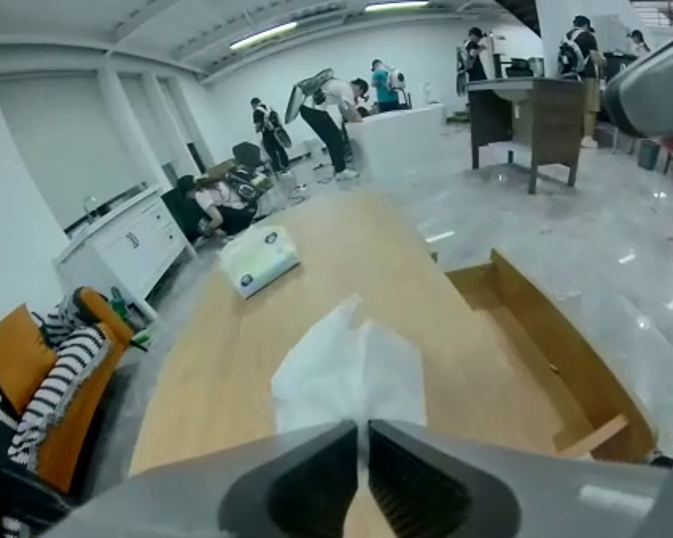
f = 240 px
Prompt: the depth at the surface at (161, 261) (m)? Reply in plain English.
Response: The distance between the lens and the surface at (161, 261) is 1.78 m.

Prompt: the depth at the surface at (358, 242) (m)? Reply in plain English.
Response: The distance between the lens and the surface at (358, 242) is 0.47 m.

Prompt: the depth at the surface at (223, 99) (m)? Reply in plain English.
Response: The distance between the lens and the surface at (223, 99) is 4.20 m.

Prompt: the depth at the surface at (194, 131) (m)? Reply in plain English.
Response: The distance between the lens and the surface at (194, 131) is 3.66 m.

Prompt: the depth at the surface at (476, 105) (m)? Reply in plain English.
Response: The distance between the lens and the surface at (476, 105) is 1.58 m.

